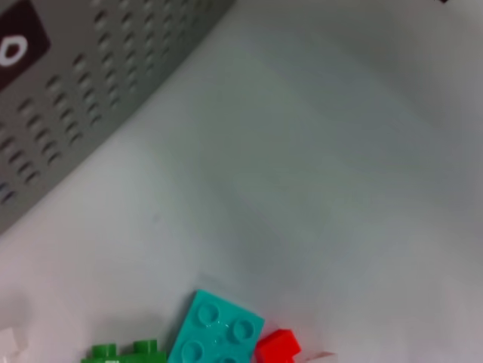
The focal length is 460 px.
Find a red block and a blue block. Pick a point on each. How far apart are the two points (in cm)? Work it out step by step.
Red block: at (277, 348), depth ~ 18.7 cm
Blue block: at (220, 332), depth ~ 18.6 cm
Difference across the image ~ 2.4 cm
Depth difference = 18.7 - 18.6 = 0.1 cm
Distance = sqrt(difference across the image**2 + depth difference**2) = sqrt(2.4**2 + 0.1**2) = 2.4 cm
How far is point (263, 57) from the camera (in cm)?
23.5
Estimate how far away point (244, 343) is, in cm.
18.6
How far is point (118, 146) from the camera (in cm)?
20.9
